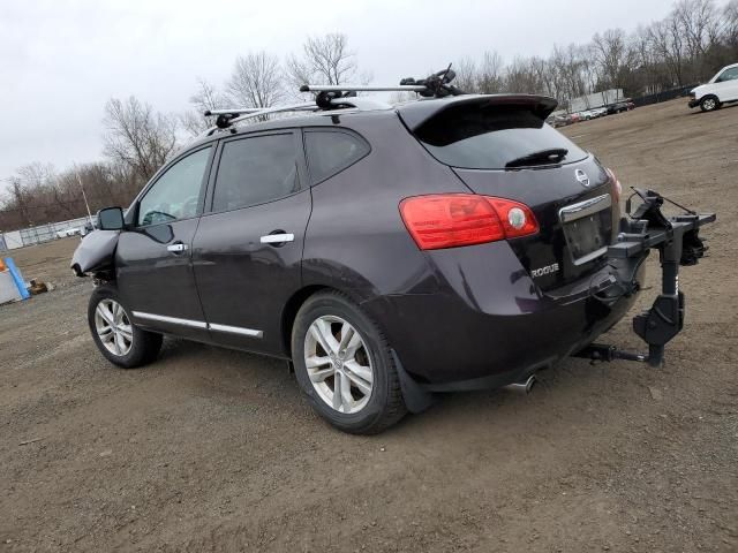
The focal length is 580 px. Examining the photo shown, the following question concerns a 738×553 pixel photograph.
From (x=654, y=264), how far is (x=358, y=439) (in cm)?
409

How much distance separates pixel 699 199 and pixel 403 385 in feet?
23.6

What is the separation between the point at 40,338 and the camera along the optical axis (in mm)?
7012

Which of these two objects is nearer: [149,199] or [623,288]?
[623,288]

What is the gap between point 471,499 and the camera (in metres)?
2.50

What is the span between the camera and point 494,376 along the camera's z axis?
264 centimetres

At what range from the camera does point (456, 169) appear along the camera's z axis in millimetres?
2699

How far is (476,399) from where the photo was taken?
3377 millimetres

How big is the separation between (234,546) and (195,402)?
1.72 metres

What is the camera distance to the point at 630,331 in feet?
13.3

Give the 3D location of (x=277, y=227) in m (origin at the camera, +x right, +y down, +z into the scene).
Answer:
(-0.52, -0.28, 3.23)

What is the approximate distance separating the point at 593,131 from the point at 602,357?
109 feet

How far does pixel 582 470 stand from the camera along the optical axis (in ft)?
8.45

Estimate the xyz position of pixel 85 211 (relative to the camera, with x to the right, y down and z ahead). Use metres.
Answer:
(-33.91, -7.80, 68.94)

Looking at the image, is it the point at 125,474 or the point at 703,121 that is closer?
the point at 125,474

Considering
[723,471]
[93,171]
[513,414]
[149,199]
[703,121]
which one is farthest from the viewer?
[93,171]

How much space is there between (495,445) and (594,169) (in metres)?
1.61

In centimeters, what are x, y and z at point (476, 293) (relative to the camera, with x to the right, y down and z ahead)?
(48, 7, 254)

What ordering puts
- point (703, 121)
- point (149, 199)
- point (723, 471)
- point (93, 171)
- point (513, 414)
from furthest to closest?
point (93, 171) → point (703, 121) → point (149, 199) → point (513, 414) → point (723, 471)

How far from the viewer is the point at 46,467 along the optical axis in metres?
3.40

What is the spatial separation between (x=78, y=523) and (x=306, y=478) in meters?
1.10

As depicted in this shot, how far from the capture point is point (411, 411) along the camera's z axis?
290cm
